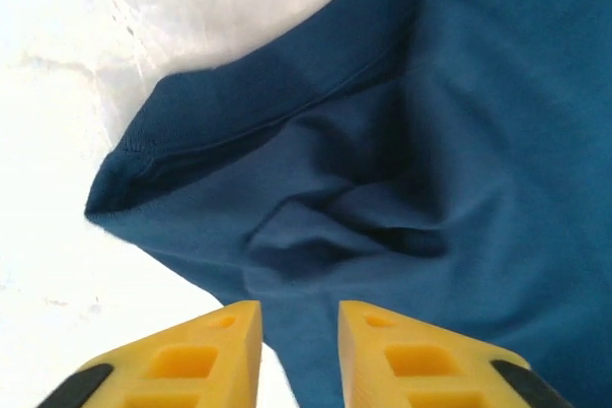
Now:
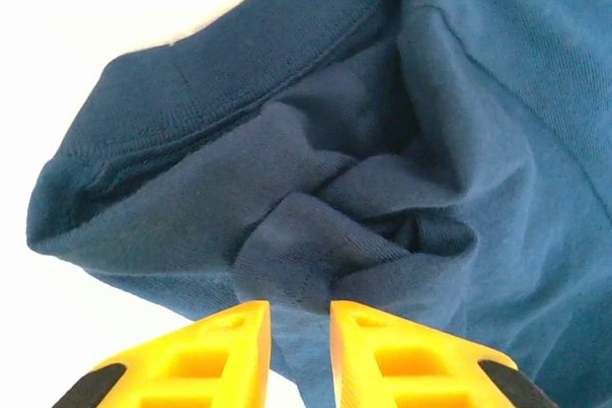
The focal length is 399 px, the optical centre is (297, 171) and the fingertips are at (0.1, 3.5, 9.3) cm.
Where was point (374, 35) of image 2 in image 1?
[380, 77]
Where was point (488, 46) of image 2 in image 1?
[481, 97]
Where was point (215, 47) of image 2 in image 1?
[248, 73]
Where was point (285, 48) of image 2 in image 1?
[306, 79]
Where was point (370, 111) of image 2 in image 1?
[370, 138]
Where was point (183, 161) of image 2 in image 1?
[212, 165]
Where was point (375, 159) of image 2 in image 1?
[367, 179]
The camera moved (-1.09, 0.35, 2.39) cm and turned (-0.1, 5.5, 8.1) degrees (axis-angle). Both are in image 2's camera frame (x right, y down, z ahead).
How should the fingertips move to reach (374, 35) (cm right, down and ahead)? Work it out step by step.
Match in image 1: (380, 77)
Lens distortion: small
Corrected for the turn = (380, 77) rotated by (0.1, -5.5, -8.1) degrees = (327, 70)
Parallax in x = 327 − 374 = -47 px
Pixels from centre = 327 − 297 = 30 px
Depth = (focal length × move right − pixels from centre × move ahead) / parallax = (399 × (-1.09) − 30 × 2.39) / (-47) = (-434.91 − 71.7) / (-47) = -506.61 / (-47) = 10.8 cm
Right of the camera = (x − centre x) × depth / focal length = (374 − 297) × 10.8 / 399 = 2.1 cm
Down from the camera = (y − centre y) × depth / focal length = (35 − 171) × 10.8 / 399 = -3.7 cm
From the fingertips = (right, down, depth) − fingertips = (2.1, -3.7, 10.8) − (0.1, 3.5, 9.3) = (2.0, -7.2, 1.5) cm
Would the fingertips close on that exact spot? no
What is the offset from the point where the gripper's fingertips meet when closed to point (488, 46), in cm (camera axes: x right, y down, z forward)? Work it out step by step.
Match in image 1: (481, 97)
Lens distortion: small
Corrected for the turn = (481, 97) rotated by (0.1, -5.5, -8.1) degrees = (425, 77)
Parallax in x = 425 − 488 = -63 px
Pixels from centre = 425 − 297 = 128 px
Depth = (focal length × move right − pixels from centre × move ahead) / parallax = (399 × (-1.09) − 128 × 2.39) / (-63) = (-434.91 − 305.92) / (-63) = -740.83 / (-63) = 11.8 cm
Right of the camera = (x − centre x) × depth / focal length = (488 − 297) × 11.8 / 399 = 5.6 cm
Down from the camera = (y − centre y) × depth / focal length = (46 − 171) × 11.8 / 399 = -3.7 cm
From the fingertips = (right, down, depth) − fingertips = (5.6, -3.7, 11.8) − (0.1, 3.5, 9.3) = (5.5, -7.2, 2.5) cm
Would the fingertips close on that exact spot? no
